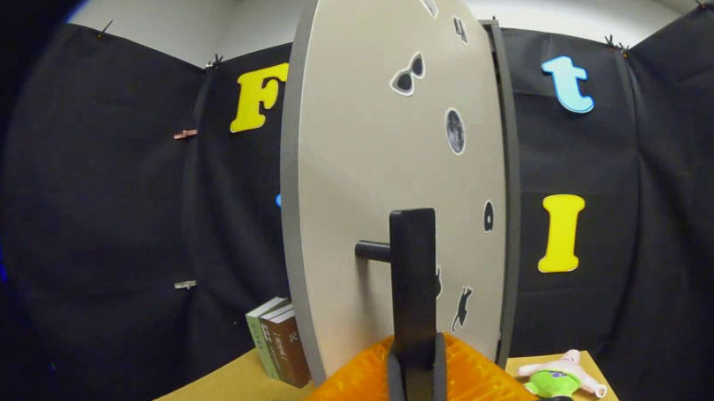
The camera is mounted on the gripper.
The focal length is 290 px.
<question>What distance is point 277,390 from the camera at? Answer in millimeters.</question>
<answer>It's about 627 mm away.</answer>
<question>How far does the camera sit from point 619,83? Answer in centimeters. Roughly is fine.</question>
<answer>It's 73 cm away.</answer>
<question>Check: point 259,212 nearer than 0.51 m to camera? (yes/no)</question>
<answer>No.</answer>
